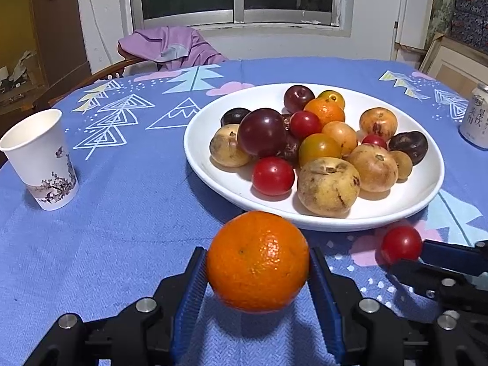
Suppose the orange at <259, 254> got nudged directly away from the paper cup. Would it move to the left or right in the image? right
Reading the image from right to left, which do you come to first, the paper cup or the orange at <259, 254>? the orange
Suppose we store range-from-camera for the orange at <259, 254> and the paper cup. Which gets the maximum of the two ranges, the orange at <259, 254> or the paper cup? the paper cup
Suppose the orange at <259, 254> and the paper cup traded spots. Would the orange at <259, 254> then be farther from the camera than the paper cup? yes
